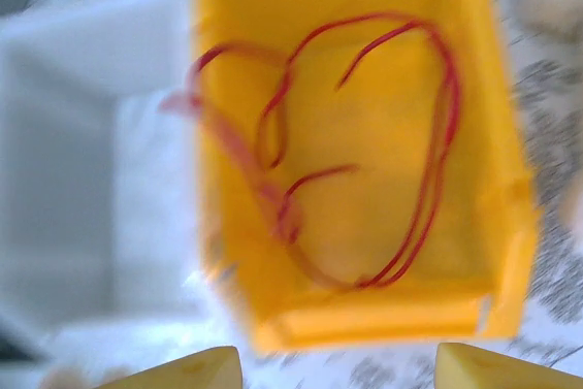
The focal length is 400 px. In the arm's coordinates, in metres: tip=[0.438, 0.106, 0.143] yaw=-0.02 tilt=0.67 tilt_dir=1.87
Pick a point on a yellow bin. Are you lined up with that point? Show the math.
Yellow bin: at (351, 319)
Where the gripper would land, going straight down: (385, 327)
Error right in the picture: about -0.015 m
Error up in the picture: about 0.004 m
Picture right, in the arm's axes = (cos(yaw), sin(yaw)) = (cos(-0.02), sin(-0.02)) = (1.000, -0.020)
Picture up, in the arm's axes = (-sin(yaw), cos(yaw)) = (0.020, 1.000)
Move = error right * picture right + error up * picture up = -0.015 * (1.000, -0.020) + 0.004 * (0.020, 1.000) = (-0.015, 0.004) m
New position = tip + move = (0.438, 0.106) + (-0.015, 0.004) = (0.423, 0.110) m
Length of the move = sqrt((-0.015)^2 + 0.004^2) = 0.016 m
Lined up (within 0.02 m)? 0.016 < 0.02, so yes
